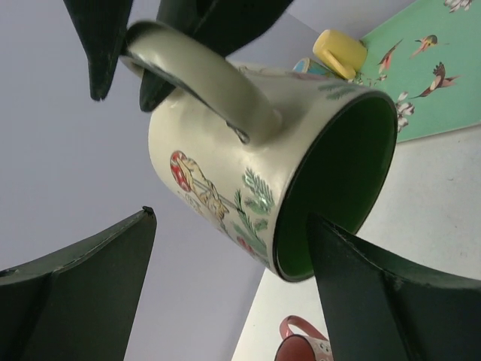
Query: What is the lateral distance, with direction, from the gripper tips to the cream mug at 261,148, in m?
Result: 0.014 metres right to line up with the cream mug at 261,148.
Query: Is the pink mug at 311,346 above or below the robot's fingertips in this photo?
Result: In the photo, the pink mug at 311,346 is below the robot's fingertips.
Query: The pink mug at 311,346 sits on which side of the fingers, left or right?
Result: From what I can see, right.
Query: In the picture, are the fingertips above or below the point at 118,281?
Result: In the picture, the fingertips are above the point at 118,281.
